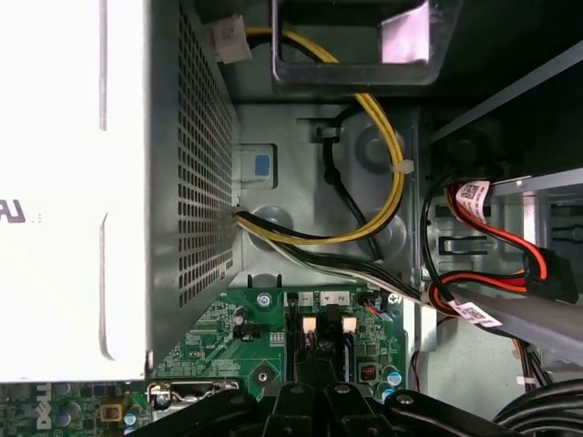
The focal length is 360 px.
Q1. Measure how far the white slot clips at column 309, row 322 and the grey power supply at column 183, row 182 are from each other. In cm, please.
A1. As the crow flies, the white slot clips at column 309, row 322 to the grey power supply at column 183, row 182 is 12.5 centimeters.

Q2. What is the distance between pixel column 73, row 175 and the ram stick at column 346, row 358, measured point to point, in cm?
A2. Pixel column 73, row 175 and the ram stick at column 346, row 358 sit about 16.4 centimeters from each other.

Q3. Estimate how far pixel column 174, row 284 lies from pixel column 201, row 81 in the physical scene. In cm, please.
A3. Between pixel column 201, row 81 and pixel column 174, row 284, the distance is 6.2 centimeters.

